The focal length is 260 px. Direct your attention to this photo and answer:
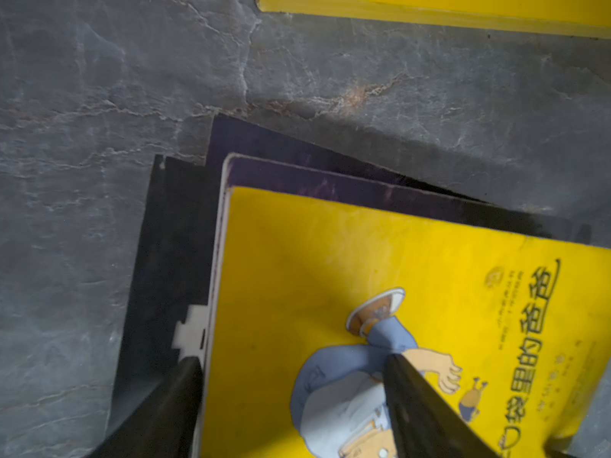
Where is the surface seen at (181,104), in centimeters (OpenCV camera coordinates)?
(-6.0, -5.6, 11.9)

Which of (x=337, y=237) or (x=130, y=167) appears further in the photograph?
(x=130, y=167)

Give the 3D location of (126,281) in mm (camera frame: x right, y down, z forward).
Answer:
(-87, 24, 119)

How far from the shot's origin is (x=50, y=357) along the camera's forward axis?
0.112 meters

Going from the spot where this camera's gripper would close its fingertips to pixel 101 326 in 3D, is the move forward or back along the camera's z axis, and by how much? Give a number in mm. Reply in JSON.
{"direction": "forward", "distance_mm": 23}

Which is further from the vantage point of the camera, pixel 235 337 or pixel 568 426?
pixel 568 426

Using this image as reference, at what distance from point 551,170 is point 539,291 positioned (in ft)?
0.470

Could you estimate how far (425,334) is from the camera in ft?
0.327

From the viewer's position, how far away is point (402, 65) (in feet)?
0.514

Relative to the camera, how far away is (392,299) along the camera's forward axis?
0.293 ft

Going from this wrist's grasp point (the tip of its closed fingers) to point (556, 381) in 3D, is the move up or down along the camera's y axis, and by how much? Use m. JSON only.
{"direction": "down", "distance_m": 0.023}

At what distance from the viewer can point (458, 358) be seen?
4.35 inches

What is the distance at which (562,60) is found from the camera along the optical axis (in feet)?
0.661

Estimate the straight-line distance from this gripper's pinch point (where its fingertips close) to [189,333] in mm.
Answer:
41

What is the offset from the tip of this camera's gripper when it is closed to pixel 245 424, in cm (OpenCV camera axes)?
(-1.1, 0.6, -1.6)

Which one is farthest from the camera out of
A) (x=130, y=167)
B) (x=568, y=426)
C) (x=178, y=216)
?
(x=568, y=426)

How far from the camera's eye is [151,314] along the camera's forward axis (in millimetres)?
93

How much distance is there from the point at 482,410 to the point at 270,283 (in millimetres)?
123

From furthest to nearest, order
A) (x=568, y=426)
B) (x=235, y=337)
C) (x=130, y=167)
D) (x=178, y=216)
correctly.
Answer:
(x=568, y=426) > (x=130, y=167) > (x=178, y=216) > (x=235, y=337)

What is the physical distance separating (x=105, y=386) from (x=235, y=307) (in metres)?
0.110

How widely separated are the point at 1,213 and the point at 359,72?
18.4 cm

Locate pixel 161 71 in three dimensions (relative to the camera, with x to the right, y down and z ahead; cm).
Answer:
(-6.7, -6.9, 11.4)

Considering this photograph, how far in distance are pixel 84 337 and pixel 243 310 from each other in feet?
0.341

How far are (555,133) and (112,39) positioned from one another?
293 millimetres

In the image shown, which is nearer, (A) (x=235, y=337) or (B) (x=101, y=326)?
(A) (x=235, y=337)

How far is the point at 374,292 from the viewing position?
0.280 ft

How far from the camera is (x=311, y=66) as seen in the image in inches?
5.44
